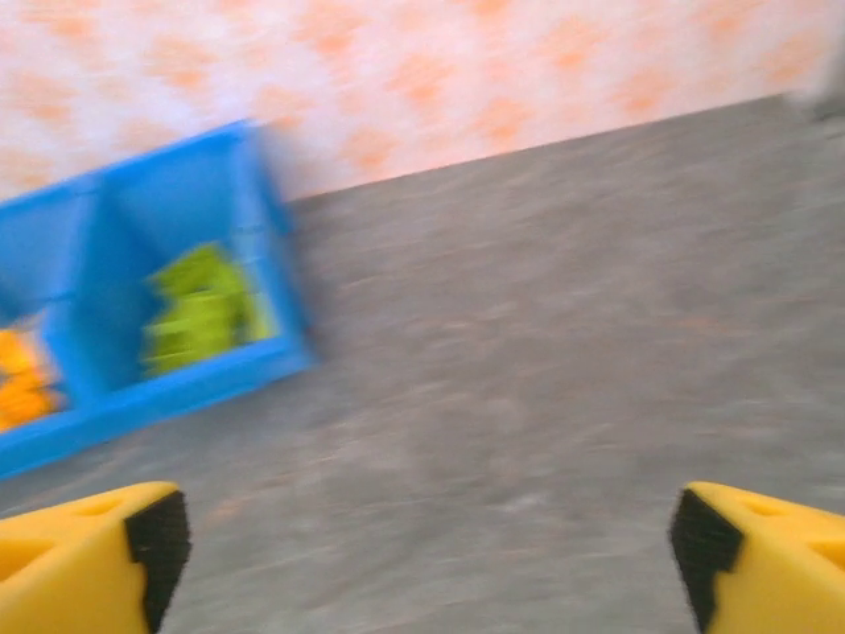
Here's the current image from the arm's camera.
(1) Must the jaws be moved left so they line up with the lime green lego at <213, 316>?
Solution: yes
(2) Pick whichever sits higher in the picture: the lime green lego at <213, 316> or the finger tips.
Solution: In the picture, the lime green lego at <213, 316> appears higher than the finger tips.
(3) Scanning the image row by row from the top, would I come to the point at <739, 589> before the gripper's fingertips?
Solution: No.
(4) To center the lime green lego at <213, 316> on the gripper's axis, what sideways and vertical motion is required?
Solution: Go 18.6 centimeters to the left and 12.5 centimeters down.
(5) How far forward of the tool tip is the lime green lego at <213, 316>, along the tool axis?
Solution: The lime green lego at <213, 316>: 33.0 centimeters.
